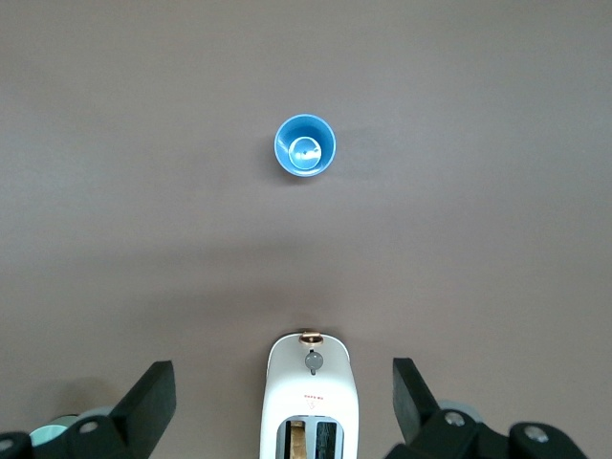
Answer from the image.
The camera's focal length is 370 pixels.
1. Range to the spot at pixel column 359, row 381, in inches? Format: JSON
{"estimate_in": 25.6}
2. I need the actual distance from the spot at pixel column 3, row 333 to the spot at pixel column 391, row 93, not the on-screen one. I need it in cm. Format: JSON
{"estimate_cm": 77.7}
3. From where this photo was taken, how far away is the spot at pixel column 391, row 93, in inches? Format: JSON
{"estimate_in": 23.4}
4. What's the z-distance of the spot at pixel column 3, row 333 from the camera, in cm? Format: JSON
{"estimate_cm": 63.8}
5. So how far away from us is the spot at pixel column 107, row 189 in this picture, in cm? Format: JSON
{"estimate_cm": 61.0}
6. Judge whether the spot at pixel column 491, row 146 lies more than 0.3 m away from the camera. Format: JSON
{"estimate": true}
